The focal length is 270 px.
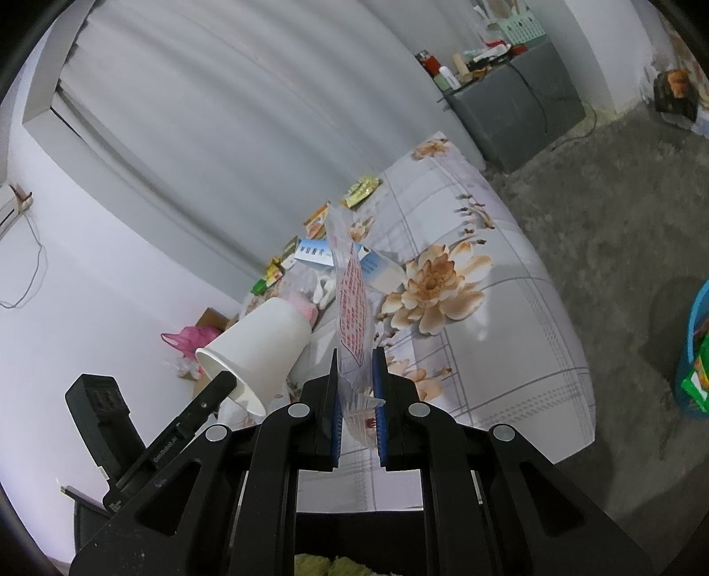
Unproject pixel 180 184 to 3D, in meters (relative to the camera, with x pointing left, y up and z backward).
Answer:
(0.902, 0.530, -1.060)

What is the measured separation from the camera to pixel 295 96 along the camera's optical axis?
2.809 feet

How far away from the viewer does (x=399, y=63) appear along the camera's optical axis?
2.443 feet

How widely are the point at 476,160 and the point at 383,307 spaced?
102.9 cm

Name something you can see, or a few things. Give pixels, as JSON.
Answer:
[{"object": "blue bin", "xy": [696, 349]}, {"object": "clear plastic bag", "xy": [352, 292]}]

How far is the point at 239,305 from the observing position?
1.34 meters

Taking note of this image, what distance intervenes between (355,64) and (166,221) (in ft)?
3.88

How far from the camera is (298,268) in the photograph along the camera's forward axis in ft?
1.96

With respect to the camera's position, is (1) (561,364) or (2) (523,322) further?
(2) (523,322)

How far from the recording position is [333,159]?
41.32 inches

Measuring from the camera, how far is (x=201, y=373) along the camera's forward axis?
1282mm

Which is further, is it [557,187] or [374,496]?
[557,187]

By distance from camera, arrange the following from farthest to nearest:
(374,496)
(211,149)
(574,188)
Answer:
1. (211,149)
2. (574,188)
3. (374,496)

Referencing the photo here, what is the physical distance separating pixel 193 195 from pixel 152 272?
1.531ft

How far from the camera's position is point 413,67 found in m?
0.76

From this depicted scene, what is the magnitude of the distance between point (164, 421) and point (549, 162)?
7.603 ft

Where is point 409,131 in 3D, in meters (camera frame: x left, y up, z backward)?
(-0.185, 0.633, -0.937)

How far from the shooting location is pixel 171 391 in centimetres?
129.5
